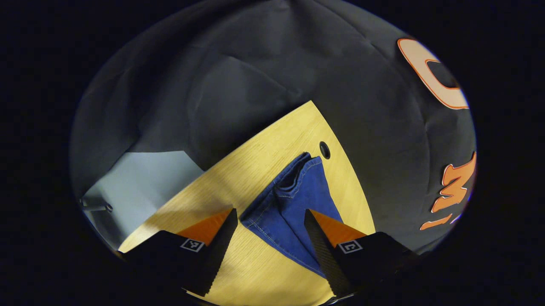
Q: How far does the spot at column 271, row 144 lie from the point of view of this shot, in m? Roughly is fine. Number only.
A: 0.26
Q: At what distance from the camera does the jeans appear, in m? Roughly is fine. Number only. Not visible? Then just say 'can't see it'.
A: 0.21
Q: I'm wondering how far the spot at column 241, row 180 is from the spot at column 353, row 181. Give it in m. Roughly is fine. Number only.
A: 0.46
